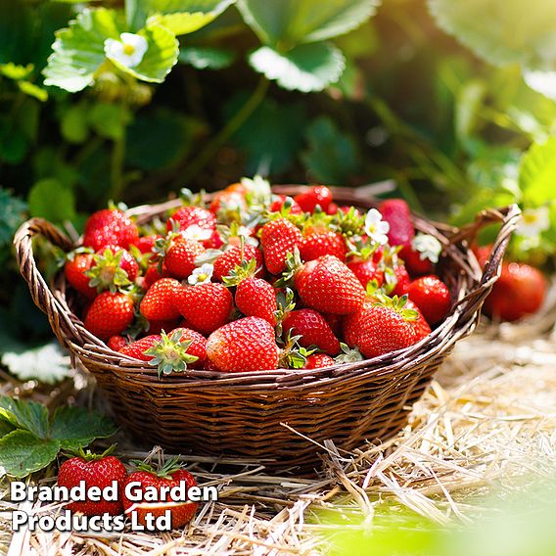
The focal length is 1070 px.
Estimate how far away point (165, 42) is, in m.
0.64
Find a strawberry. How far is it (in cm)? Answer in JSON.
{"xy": [327, 285], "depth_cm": 57.5}
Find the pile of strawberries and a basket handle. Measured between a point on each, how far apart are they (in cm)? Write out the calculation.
Pile of strawberries: at (258, 280), depth ≈ 57.2 cm
Basket handle: at (37, 278), depth ≈ 58.1 cm
Gap in the image plane ≈ 12.0 cm
Depth gap = 58.1 - 57.2 = 0.9 cm
Distance = √(gap in the image plane² + depth gap²) = √(12.0² + 0.9²) = 12.0 cm
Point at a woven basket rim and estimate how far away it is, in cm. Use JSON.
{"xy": [281, 377], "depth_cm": 53.2}
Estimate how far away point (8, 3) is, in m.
0.73
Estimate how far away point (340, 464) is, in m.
0.59
